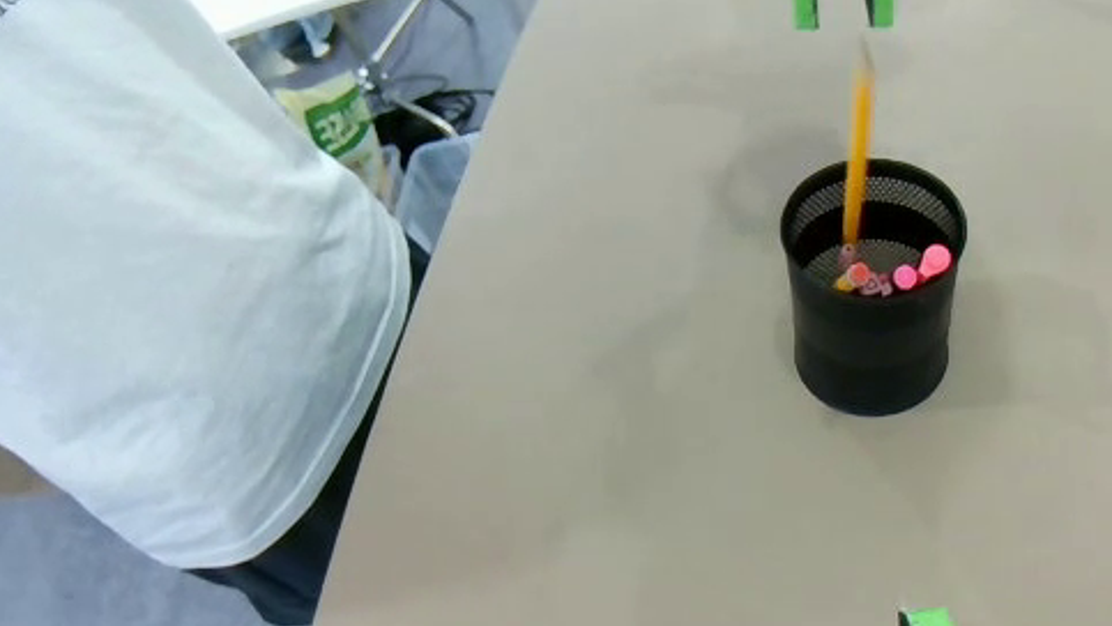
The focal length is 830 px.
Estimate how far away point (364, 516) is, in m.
0.450
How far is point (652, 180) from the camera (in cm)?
53.3
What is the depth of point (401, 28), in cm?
224.3
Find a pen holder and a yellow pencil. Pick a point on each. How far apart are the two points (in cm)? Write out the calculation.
Pen holder: pixel (871, 353), depth ≈ 37.0 cm
Yellow pencil: pixel (855, 182), depth ≈ 35.7 cm
Difference across the image ≈ 7.6 cm
Depth difference = 37.0 − 35.7 = 1.3 cm
Total distance = √(difference across the image² + depth difference²) = √(7.6² + 1.3²) = 7.7 cm
